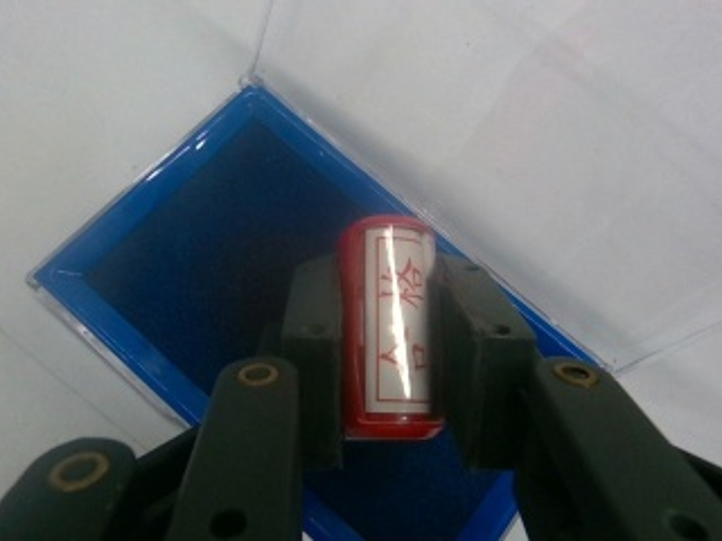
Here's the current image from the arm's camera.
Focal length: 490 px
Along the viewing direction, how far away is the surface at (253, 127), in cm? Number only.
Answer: 14.2
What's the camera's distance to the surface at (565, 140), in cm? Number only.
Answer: 17.4
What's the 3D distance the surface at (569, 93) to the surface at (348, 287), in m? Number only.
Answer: 0.130
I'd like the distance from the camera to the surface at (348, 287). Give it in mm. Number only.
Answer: 98
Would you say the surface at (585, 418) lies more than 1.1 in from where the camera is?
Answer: Yep.
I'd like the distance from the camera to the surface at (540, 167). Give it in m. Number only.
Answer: 0.169
